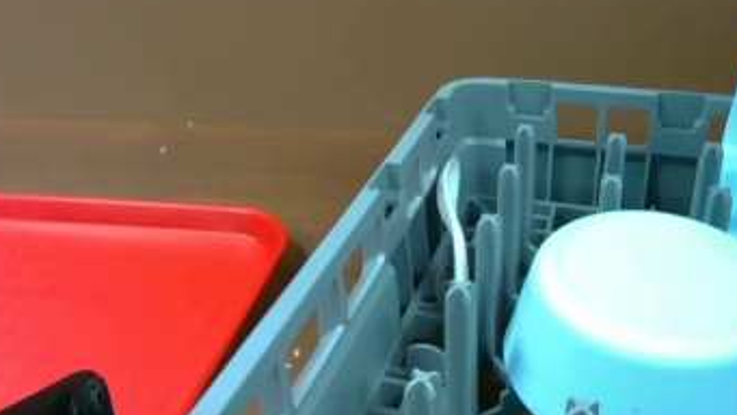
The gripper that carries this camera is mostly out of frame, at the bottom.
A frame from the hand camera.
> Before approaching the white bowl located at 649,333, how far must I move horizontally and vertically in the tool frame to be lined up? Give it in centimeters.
right by 6.8, down by 8.5
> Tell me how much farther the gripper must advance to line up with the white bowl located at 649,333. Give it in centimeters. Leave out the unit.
12.1
